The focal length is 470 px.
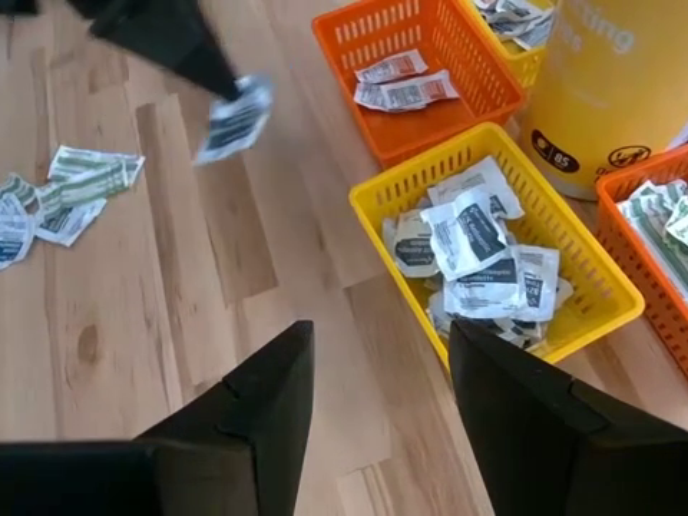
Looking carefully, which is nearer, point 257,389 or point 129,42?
point 257,389

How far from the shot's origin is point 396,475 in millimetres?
287

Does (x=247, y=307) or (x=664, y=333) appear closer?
(x=664, y=333)

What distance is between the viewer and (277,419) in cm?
7.0

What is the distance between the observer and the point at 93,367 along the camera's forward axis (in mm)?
344

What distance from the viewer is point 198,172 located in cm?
40.2

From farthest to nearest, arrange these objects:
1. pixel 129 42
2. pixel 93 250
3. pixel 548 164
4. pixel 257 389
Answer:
pixel 93 250 → pixel 548 164 → pixel 129 42 → pixel 257 389

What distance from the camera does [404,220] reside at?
328 mm

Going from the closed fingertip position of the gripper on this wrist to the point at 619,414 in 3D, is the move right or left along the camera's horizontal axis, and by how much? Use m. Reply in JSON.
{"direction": "right", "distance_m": 0.027}

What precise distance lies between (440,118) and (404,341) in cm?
19.0

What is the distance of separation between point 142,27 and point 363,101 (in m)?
0.20

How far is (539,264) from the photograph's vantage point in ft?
0.96

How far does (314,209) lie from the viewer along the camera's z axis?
372mm

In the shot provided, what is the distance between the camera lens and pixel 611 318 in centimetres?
25.5

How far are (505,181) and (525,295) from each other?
3.30 inches

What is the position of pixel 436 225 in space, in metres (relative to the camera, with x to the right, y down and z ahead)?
(0.059, -0.021, 0.296)

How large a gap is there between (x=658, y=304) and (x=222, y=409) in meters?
0.29

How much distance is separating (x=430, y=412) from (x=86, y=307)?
0.28 meters

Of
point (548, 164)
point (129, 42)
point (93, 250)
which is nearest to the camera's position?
point (129, 42)

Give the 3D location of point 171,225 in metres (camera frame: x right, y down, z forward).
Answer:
(-0.144, -0.027, 0.384)

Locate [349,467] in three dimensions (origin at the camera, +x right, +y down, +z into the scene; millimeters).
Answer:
(3, 133, 293)

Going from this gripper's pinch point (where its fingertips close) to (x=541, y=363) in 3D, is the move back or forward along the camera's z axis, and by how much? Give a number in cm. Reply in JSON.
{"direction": "back", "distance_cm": 2.9}

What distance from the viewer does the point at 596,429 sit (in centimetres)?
5.9

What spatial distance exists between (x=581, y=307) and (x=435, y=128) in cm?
18.0

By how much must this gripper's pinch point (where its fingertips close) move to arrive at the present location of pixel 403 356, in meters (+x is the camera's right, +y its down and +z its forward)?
(0.030, 0.049, 0.207)

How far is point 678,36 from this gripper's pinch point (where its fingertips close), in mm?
209

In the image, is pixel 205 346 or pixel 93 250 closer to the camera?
pixel 205 346
